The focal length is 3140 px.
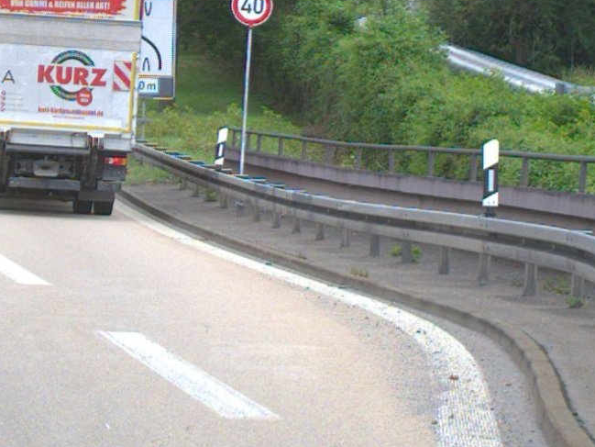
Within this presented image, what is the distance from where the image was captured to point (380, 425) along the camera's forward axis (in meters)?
15.9

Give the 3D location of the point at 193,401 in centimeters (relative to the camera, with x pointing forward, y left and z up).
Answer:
(1675, 55, -94)

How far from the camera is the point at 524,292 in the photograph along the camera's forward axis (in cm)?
2642

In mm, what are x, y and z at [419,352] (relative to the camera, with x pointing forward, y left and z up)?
(20881, -804, -843)

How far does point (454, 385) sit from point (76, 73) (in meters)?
26.7

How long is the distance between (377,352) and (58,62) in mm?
24336

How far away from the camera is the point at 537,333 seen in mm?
21440

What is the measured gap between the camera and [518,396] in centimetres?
1784

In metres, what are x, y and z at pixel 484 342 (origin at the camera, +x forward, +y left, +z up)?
(21.95, -1.29, -0.82)

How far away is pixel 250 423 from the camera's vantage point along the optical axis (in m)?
15.8

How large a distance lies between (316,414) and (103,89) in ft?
93.8

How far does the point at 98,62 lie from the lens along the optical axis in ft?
146

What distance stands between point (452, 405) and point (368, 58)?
60.0m

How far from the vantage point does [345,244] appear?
36292 mm

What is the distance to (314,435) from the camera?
50.1 ft

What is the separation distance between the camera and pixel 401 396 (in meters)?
17.6

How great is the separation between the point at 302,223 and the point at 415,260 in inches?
364
